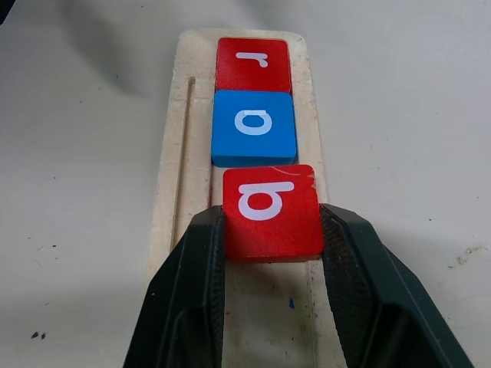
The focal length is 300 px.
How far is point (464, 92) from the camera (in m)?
0.141
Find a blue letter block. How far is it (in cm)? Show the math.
Pixel: (253, 130)
Edges: (212, 128), (294, 128)
Size in pixels = 294 - 212 = 82 px
Physical size ≈ 3.1 cm
Distance = focal length * physical size / size in pixels = 300 * 3.1 / 82 = 11.3 cm
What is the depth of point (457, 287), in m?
0.101
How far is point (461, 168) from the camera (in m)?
0.122
